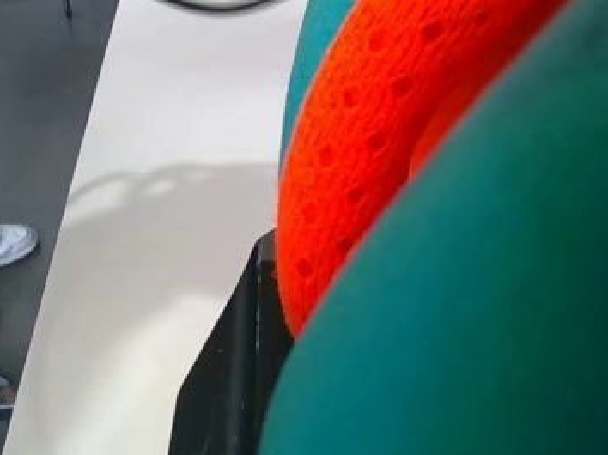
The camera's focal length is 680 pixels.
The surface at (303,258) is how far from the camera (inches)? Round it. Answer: I'd say 3 in.
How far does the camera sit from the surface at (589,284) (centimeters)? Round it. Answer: 6 cm, roughly.
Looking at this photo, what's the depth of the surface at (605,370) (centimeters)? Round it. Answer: Estimated at 6 cm.
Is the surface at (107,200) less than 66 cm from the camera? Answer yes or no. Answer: Yes
